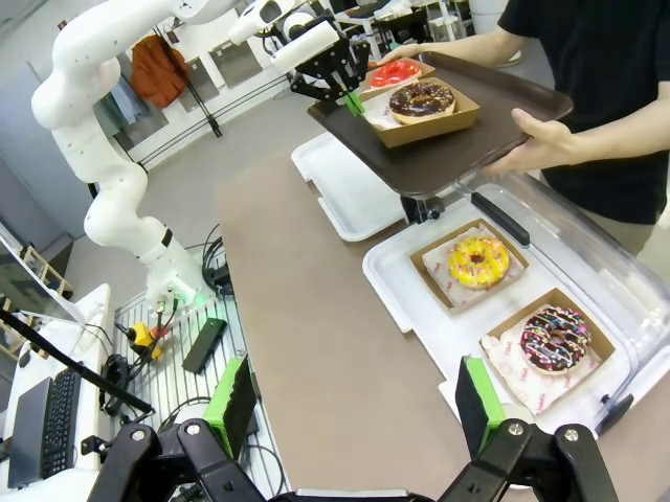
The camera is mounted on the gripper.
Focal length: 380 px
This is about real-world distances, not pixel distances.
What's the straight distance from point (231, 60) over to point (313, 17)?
4080 mm
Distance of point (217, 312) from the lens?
948 mm
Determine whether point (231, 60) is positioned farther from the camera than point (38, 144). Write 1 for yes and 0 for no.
1
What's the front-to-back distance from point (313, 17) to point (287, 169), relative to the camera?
641 mm
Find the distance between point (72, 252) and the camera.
3621 mm
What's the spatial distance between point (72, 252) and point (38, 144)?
1312 mm
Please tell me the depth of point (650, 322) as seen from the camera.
389 mm
